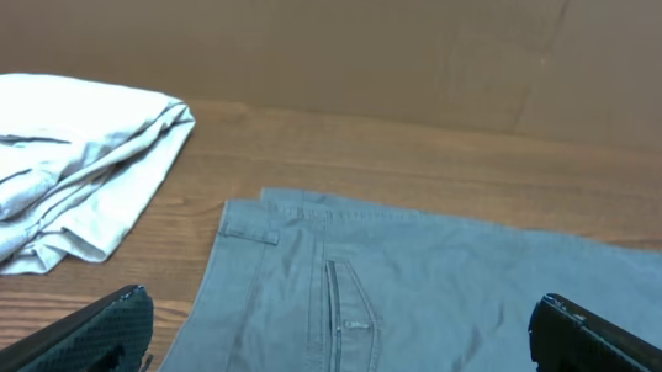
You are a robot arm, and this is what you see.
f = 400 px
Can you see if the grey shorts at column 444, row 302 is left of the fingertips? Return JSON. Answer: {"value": false}
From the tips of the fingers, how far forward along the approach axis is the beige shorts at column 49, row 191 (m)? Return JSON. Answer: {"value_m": 0.198}
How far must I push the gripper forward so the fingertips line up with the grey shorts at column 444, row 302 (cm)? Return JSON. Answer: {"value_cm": 17.0}
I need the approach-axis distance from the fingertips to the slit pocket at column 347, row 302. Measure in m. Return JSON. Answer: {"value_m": 0.158}
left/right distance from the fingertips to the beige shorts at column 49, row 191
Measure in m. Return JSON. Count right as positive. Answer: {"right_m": -0.231}
